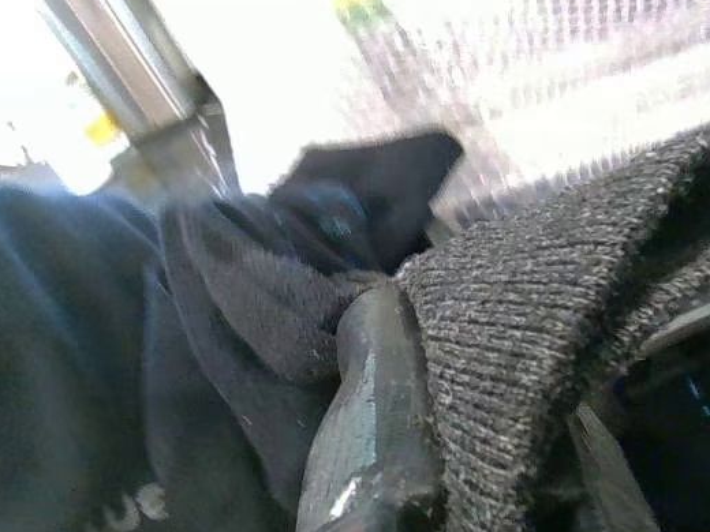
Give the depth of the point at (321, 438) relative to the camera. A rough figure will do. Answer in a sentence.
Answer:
In camera coordinates, the point at (321, 438) has a depth of 7 cm.
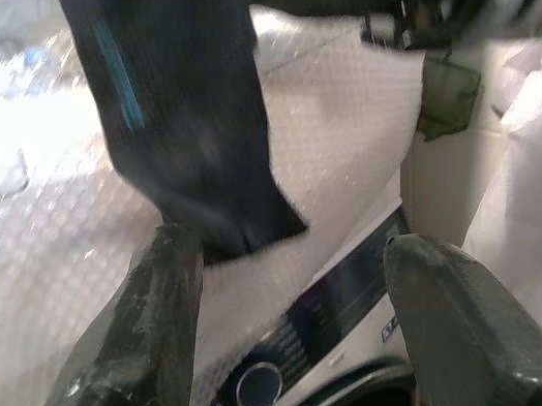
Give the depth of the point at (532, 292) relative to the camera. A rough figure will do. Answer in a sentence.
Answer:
In camera coordinates, the point at (532, 292) has a depth of 43 cm.
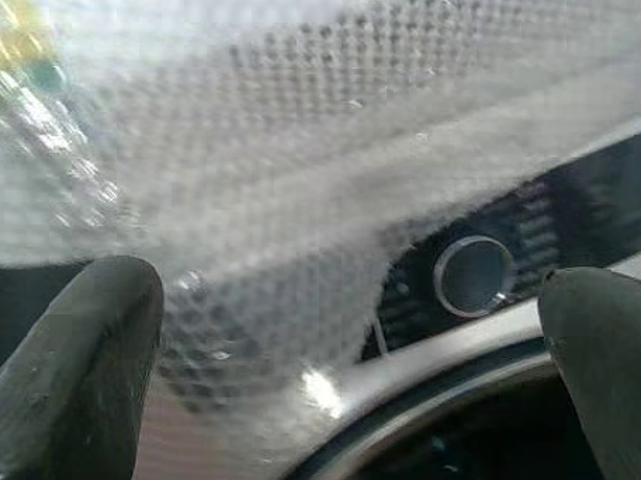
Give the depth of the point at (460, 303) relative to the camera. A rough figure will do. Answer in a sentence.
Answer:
In camera coordinates, the point at (460, 303) has a depth of 33 cm.
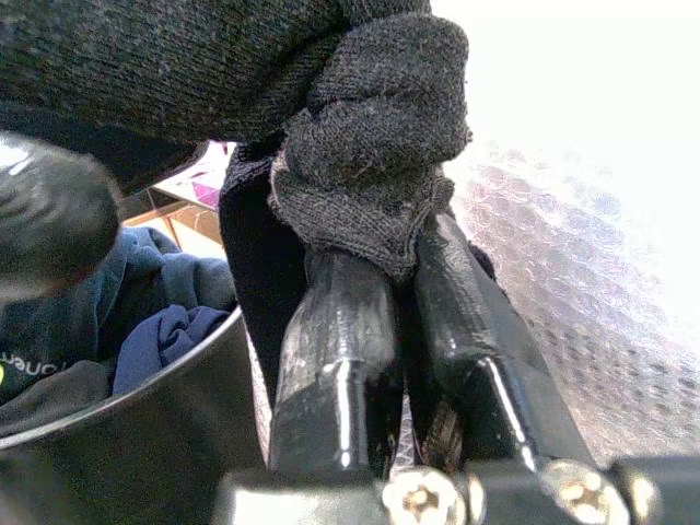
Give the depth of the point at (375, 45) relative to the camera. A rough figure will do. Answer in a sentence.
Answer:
In camera coordinates, the point at (375, 45) has a depth of 7 cm.
